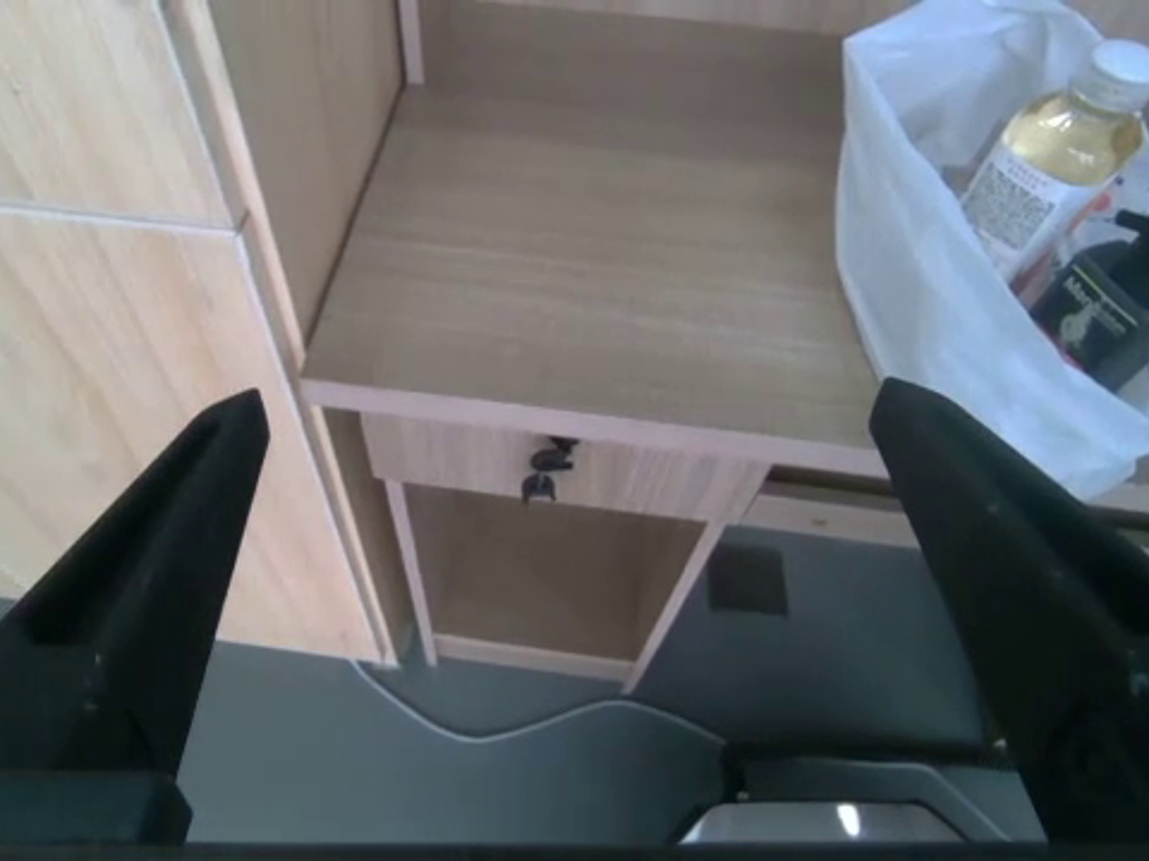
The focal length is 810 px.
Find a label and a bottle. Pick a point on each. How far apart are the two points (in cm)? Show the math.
Label: at (1023, 204), depth ≈ 45.3 cm
Bottle: at (1071, 139), depth ≈ 42.5 cm
Offset in the image plane ≈ 2.7 cm
Depth offset = 45.3 - 42.5 = 2.8 cm
Total distance = √(offset in the image plane² + depth offset²) = √(2.7² + 2.8²) = 3.9 cm
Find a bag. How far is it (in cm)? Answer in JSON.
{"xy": [949, 68], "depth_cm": 55.6}
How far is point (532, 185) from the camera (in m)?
0.60
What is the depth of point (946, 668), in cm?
111.3
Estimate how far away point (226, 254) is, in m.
0.43
